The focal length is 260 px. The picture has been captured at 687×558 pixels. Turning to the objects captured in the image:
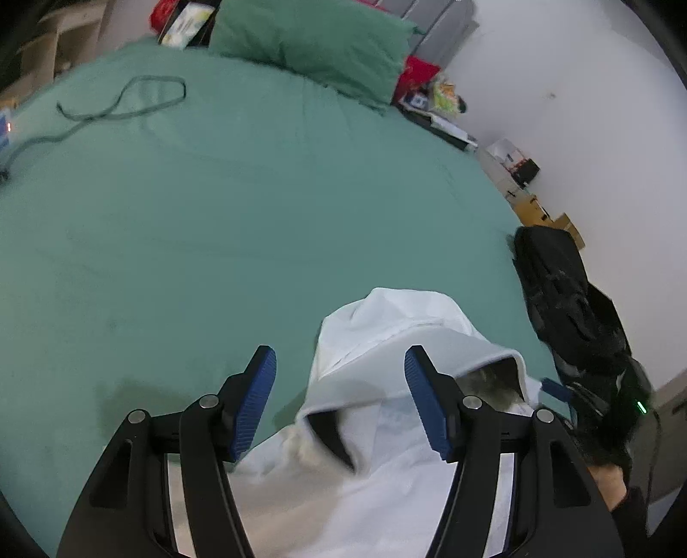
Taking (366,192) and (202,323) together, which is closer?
(202,323)

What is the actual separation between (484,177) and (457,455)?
104.7 cm

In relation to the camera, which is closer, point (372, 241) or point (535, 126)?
point (372, 241)

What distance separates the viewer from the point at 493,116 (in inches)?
55.25

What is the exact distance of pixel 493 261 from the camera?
44.7 centimetres

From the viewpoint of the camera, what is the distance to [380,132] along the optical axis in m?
0.55

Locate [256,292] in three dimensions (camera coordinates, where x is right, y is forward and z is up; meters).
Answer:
(-0.064, 0.198, -0.008)

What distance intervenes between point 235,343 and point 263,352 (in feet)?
0.26

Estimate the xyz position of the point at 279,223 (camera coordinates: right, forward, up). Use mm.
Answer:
(-59, 248, 56)

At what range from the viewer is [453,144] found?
889mm

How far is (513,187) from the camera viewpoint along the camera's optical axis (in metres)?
1.55

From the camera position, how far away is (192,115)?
0.940ft

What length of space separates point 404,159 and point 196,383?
54.0cm

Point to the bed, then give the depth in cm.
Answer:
(258, 206), 24.8 cm

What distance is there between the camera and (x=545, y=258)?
0.44 m

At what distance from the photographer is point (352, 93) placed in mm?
640

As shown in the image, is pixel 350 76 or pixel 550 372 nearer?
pixel 550 372

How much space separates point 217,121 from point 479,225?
0.53 metres
